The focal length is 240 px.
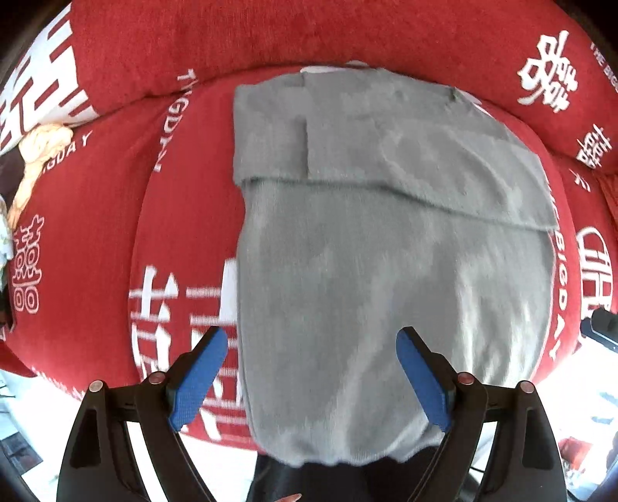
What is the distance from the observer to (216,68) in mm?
244

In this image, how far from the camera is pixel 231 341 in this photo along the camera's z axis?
0.658 ft

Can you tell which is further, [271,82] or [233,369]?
[271,82]

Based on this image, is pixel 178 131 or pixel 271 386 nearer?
pixel 271 386

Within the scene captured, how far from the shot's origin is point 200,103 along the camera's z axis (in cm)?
26.8

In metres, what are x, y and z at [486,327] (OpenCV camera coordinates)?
(0.184, 0.069, 0.191)

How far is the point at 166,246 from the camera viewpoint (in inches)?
8.75

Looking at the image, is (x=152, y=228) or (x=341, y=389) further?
(x=152, y=228)

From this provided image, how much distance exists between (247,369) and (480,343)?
0.757 feet

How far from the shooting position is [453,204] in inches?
8.34

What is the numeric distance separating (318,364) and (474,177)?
0.259m

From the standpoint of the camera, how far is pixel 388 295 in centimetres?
19.8

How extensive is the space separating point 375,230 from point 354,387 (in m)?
0.143

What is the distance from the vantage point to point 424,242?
0.208m

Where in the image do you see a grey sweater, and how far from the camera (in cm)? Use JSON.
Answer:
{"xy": [386, 270], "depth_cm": 20.2}

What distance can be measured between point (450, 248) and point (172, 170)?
1.083ft

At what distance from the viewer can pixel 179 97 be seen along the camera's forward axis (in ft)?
0.905

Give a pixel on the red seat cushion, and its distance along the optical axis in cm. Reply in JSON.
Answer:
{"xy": [185, 239], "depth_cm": 22.1}

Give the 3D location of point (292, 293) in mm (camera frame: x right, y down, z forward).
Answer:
(-14, 27, 198)
